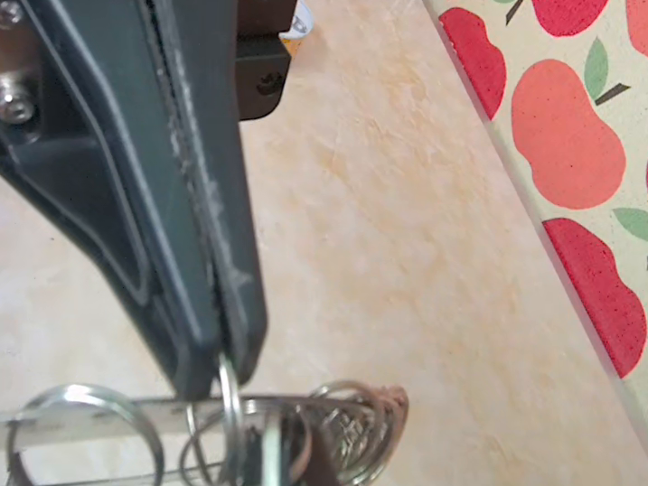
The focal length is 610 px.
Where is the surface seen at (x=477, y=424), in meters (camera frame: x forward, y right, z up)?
(0.652, 0.146, -0.156)

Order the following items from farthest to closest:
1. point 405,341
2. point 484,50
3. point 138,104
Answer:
1. point 484,50
2. point 405,341
3. point 138,104

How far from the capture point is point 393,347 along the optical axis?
0.646 metres

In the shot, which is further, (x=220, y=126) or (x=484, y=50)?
(x=484, y=50)

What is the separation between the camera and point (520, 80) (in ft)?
2.731

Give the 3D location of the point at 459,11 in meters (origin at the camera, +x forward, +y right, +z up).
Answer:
(0.905, 0.207, 0.335)

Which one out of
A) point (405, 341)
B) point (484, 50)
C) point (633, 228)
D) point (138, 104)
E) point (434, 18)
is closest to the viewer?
point (138, 104)

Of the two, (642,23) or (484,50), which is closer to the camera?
(642,23)

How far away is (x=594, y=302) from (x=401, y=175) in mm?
277

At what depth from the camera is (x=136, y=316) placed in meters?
0.090

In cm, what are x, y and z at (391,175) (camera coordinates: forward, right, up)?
(73.9, 7.9, 8.1)

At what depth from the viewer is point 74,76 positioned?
8.0 cm

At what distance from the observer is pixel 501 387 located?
68.2 cm

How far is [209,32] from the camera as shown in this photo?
0.275 feet

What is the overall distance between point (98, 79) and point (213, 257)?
0.087 ft

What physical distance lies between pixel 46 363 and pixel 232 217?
1.594 ft

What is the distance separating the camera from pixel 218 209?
7.6 centimetres

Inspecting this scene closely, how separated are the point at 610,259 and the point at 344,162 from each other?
333 millimetres

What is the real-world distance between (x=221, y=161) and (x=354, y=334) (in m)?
0.564

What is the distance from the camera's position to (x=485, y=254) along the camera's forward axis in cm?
75.0

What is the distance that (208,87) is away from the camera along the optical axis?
8.0 cm
